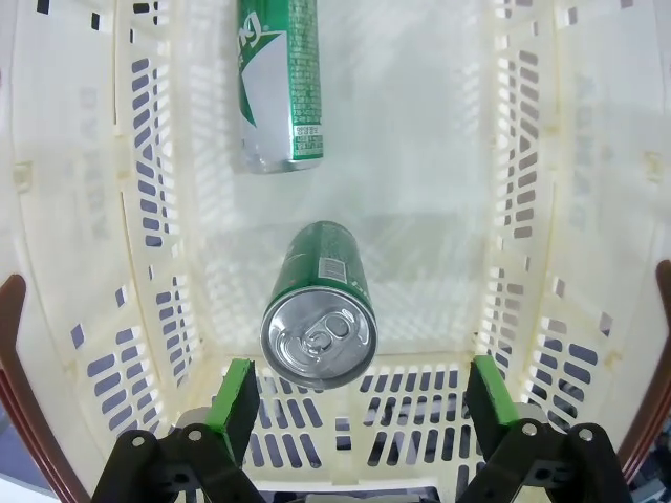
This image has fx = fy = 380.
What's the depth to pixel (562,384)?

0.173 m.

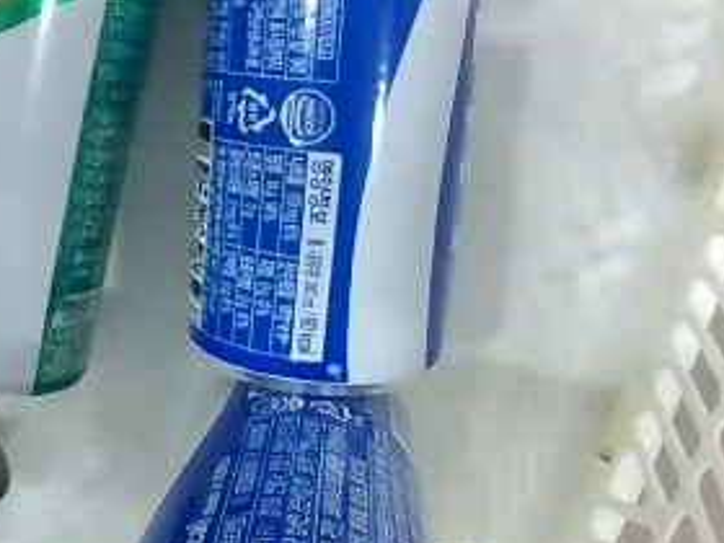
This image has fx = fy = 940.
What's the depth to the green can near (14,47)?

0.146 m.

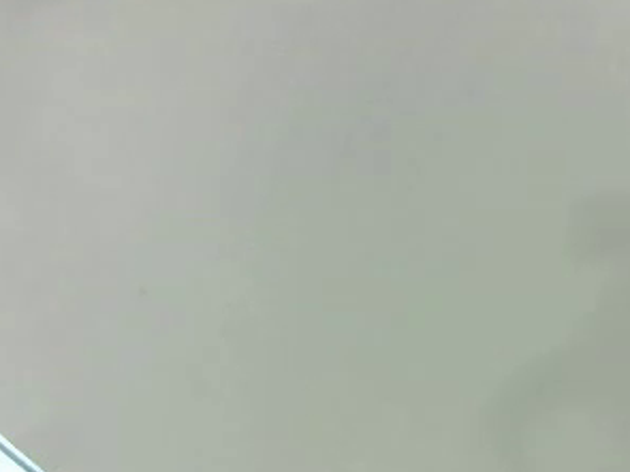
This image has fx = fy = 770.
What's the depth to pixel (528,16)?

0.348 m.

